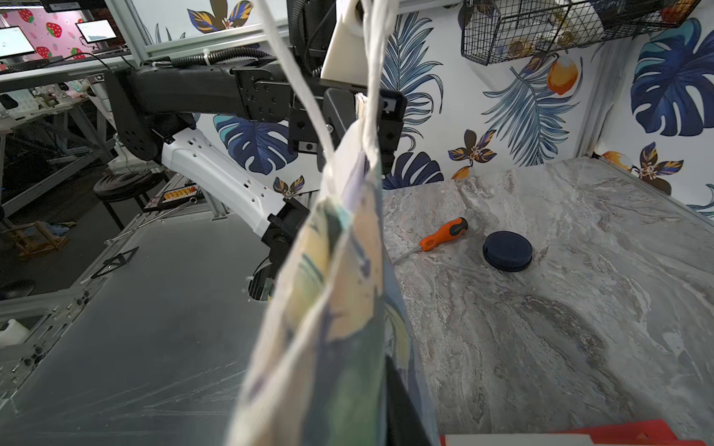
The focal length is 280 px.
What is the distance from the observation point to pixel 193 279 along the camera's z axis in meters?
0.61

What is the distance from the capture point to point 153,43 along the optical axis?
22.53 inches

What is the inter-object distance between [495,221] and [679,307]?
29.0cm

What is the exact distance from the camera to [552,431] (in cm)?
33.3

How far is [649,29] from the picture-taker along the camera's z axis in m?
0.56

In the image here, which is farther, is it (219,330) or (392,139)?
(219,330)

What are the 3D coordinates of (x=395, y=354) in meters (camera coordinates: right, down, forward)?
(0.013, 0.042, 0.097)

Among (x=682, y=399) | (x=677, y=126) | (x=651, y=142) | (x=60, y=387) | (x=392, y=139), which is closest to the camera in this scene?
(x=392, y=139)

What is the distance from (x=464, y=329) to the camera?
0.44m

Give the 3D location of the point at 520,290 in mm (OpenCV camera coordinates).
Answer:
(277, 106, 475)

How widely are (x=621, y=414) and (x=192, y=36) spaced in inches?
35.39

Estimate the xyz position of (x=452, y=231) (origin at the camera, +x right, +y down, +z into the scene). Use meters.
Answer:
(0.197, 0.015, 0.576)

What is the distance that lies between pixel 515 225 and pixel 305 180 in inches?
21.16

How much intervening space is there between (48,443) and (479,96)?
3.246 feet

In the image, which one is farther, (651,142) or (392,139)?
(651,142)

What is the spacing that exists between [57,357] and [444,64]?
94.4cm

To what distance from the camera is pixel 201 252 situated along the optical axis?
2.211 feet

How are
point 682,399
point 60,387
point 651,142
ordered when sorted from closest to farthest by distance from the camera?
1. point 682,399
2. point 60,387
3. point 651,142

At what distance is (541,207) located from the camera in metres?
0.63

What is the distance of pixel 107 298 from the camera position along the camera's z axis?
23.71 inches

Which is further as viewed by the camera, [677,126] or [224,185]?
[677,126]

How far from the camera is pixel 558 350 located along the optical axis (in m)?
0.40

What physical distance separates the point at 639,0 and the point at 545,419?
69.9 centimetres
